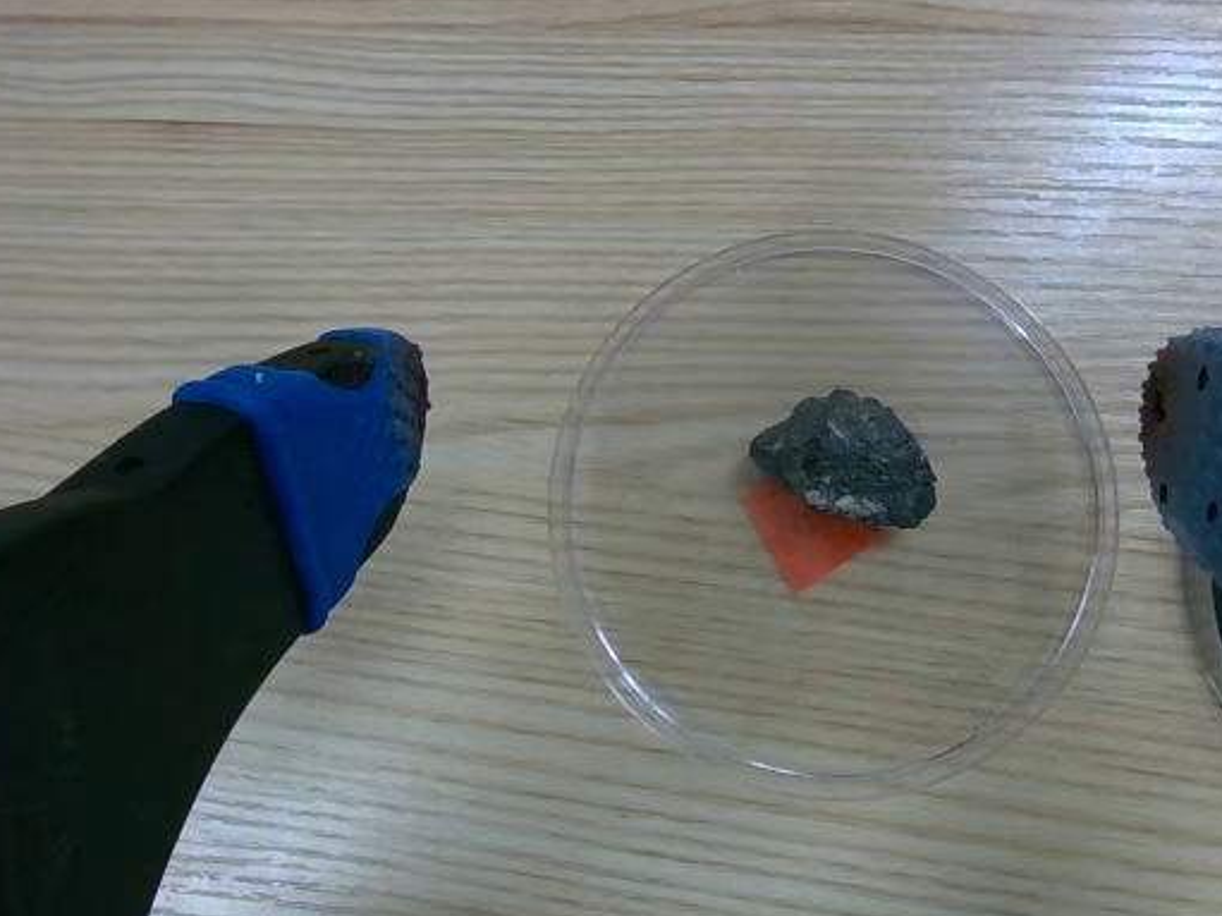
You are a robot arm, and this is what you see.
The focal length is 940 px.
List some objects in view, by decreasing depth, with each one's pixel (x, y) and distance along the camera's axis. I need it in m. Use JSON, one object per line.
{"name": "red paper piece", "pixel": [807, 546], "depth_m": 0.167}
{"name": "clear petri dish", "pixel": [938, 644], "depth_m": 0.162}
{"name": "black rock", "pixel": [845, 453], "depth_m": 0.148}

